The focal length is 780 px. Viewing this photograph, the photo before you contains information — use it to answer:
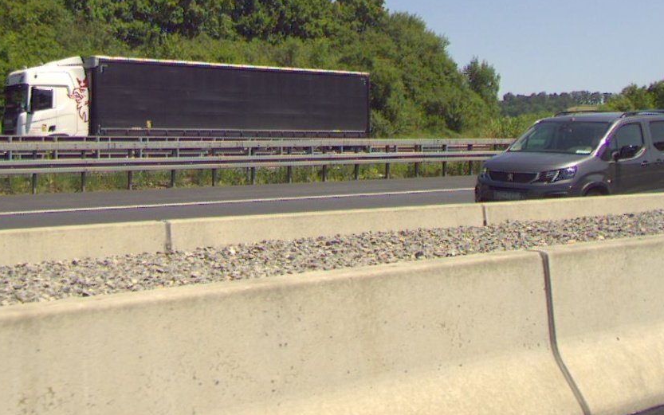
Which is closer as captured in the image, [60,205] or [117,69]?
[60,205]

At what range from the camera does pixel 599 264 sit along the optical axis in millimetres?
4772

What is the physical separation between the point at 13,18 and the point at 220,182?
28508mm

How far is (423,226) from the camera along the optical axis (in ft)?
23.5

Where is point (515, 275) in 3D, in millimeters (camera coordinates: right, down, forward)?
(898, 313, 4300)

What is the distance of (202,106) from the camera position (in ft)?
101

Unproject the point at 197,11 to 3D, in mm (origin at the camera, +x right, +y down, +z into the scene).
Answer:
(-8851, -12502, 51056)

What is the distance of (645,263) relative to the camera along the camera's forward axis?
16.6 ft

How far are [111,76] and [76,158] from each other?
10.2 m

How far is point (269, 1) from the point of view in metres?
57.7

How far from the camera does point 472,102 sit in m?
64.4

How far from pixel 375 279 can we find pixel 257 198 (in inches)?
496

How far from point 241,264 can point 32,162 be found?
14528mm

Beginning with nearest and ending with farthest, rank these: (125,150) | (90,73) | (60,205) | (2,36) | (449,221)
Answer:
1. (449,221)
2. (60,205)
3. (125,150)
4. (90,73)
5. (2,36)

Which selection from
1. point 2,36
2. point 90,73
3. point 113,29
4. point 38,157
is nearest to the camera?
point 38,157

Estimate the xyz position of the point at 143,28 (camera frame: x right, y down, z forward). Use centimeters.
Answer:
(-1340, -1232, 5447)

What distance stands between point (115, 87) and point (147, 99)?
1397mm

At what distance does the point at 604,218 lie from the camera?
26.6ft

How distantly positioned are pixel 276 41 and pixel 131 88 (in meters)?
26.0

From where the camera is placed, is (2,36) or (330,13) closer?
(2,36)

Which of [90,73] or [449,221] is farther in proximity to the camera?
[90,73]

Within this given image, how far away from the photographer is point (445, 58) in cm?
6442

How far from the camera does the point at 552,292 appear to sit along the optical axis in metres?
4.50
